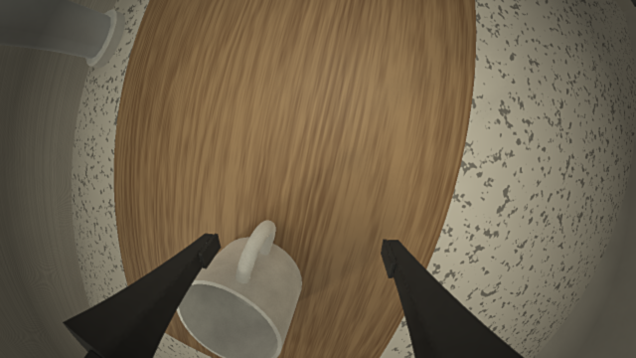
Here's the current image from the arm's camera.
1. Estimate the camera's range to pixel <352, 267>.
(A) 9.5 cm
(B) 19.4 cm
B
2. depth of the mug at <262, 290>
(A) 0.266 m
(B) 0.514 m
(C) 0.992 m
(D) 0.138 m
D
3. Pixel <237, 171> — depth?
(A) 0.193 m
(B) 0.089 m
A
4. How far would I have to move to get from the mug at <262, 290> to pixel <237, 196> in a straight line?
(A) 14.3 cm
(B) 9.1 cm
B
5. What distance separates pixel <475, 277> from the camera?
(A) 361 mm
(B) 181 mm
B
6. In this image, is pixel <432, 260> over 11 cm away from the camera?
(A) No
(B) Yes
B
